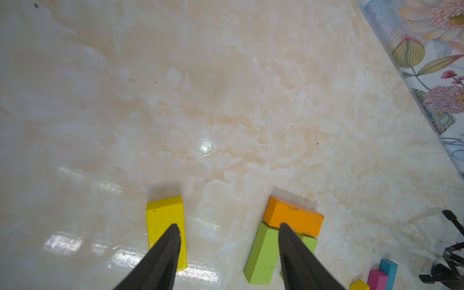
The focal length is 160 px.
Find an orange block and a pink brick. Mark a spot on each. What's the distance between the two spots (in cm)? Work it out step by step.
Orange block: pixel (302, 218), depth ≈ 20.2 cm
Pink brick: pixel (377, 279), depth ≈ 29.0 cm
Offset across the image ≈ 22.6 cm
Depth offset = 29.0 - 20.2 = 8.8 cm
Straight-line distance = √(offset across the image² + depth offset²) = √(22.6² + 8.8²) = 24.3 cm
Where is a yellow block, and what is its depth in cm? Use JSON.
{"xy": [165, 210], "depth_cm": 13.7}
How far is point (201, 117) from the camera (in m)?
0.157
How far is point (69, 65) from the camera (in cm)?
11.8
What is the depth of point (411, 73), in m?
0.319
